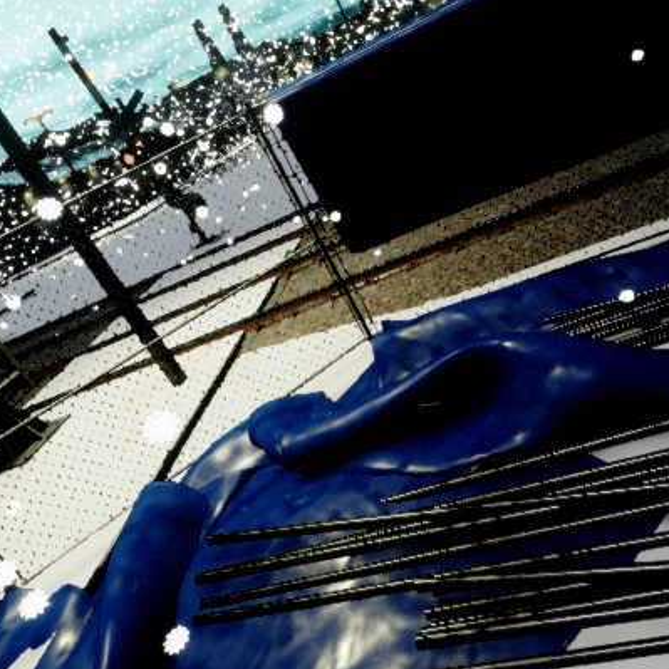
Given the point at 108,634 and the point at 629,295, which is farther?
the point at 108,634

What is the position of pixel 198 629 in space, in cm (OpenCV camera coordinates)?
(-98, 212, 429)

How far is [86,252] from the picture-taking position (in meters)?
7.37

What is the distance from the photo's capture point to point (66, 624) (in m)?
5.04

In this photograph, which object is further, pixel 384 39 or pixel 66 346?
pixel 66 346

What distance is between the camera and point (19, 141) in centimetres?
679

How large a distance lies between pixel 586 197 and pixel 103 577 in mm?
7047

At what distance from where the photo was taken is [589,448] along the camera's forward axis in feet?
12.4

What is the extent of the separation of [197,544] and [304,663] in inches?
69.2

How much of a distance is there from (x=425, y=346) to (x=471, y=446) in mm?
1557

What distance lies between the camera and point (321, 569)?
13.6 ft

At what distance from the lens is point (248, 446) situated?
5979 millimetres

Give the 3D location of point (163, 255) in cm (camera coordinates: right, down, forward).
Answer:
(-675, -323, 2147)

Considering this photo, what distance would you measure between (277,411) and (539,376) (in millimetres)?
2994

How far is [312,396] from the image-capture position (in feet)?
20.6

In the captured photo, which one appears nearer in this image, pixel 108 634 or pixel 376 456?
pixel 108 634

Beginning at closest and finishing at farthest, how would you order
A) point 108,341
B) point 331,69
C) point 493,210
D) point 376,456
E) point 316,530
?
1. point 316,530
2. point 376,456
3. point 331,69
4. point 493,210
5. point 108,341

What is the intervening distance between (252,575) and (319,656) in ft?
2.98

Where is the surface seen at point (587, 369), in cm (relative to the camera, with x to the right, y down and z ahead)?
(182, 24, 381)

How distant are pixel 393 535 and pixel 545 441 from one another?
4.13ft

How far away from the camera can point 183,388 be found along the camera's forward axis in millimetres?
8176

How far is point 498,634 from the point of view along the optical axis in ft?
10.1

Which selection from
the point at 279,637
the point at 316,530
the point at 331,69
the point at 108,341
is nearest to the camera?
the point at 279,637
